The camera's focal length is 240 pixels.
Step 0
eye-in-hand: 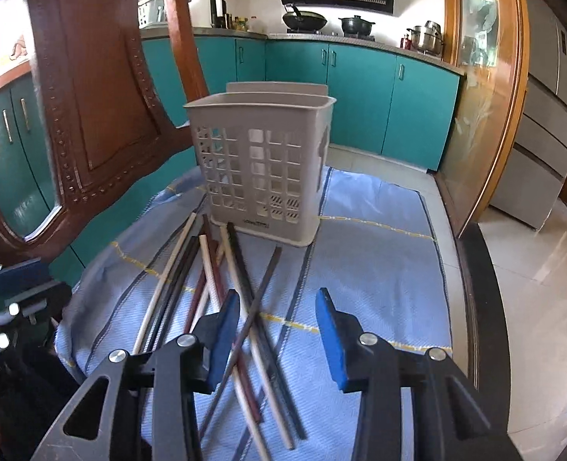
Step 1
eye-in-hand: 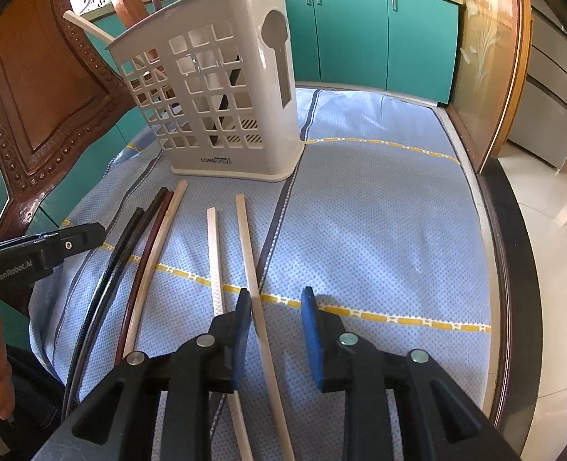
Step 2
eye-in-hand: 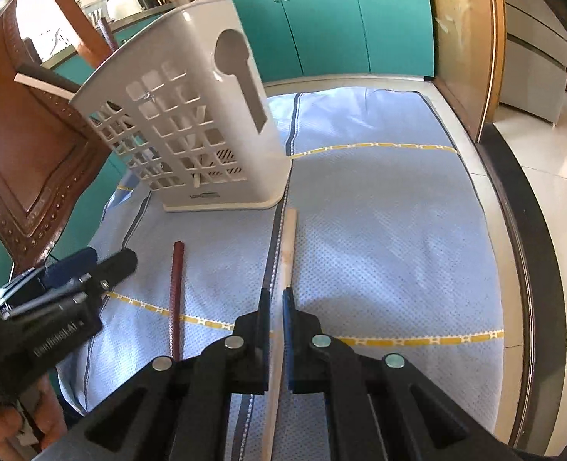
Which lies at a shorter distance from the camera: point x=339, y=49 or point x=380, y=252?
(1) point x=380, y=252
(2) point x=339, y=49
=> (1) point x=380, y=252
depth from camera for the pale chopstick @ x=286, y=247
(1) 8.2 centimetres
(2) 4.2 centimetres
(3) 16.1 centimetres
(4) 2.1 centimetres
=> (3) 16.1 centimetres
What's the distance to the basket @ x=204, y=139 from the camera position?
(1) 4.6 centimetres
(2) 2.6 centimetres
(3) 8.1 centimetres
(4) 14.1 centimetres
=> (4) 14.1 centimetres
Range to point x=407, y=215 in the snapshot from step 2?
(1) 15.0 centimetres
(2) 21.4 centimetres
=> (1) 15.0 centimetres
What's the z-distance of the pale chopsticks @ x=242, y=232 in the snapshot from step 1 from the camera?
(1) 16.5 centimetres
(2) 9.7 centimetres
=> (1) 16.5 centimetres
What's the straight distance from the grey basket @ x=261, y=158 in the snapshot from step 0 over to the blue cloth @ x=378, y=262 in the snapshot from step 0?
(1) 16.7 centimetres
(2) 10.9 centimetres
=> (1) 16.7 centimetres
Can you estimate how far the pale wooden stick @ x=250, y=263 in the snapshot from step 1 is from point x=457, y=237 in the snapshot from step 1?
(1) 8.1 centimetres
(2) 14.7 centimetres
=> (2) 14.7 centimetres
